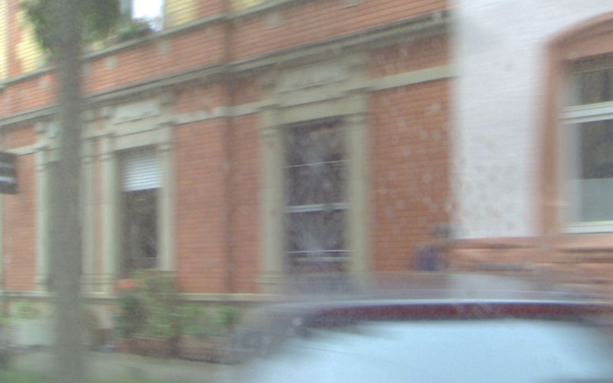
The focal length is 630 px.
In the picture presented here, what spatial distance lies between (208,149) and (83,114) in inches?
194

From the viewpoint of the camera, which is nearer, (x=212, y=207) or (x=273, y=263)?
(x=273, y=263)

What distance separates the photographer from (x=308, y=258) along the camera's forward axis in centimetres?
911

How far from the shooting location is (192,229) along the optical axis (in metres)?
9.92

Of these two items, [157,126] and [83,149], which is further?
[157,126]

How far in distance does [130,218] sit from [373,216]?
4.89 m

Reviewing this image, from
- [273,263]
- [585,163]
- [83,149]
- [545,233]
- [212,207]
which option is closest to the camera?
[83,149]

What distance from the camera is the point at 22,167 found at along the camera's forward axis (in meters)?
12.5

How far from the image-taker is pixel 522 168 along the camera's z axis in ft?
24.6

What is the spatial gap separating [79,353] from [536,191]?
527 centimetres

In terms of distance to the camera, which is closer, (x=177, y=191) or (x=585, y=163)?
(x=177, y=191)

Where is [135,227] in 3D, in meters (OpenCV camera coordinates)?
(-3.14, 0.63, 11.36)

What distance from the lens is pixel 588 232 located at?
23.8 ft

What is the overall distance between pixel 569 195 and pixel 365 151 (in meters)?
2.57

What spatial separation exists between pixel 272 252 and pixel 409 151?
7.97 ft

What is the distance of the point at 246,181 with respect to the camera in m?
9.61

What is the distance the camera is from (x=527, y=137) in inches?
296

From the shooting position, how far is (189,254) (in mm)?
9930

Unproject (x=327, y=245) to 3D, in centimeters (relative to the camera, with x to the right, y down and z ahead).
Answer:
(28, 75, 887)

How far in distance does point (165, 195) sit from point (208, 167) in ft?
3.20

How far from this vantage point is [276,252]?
30.0ft

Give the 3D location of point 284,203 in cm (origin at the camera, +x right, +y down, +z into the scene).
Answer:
(-33, 17, 929)

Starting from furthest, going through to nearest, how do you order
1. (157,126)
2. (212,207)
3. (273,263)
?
(157,126)
(212,207)
(273,263)
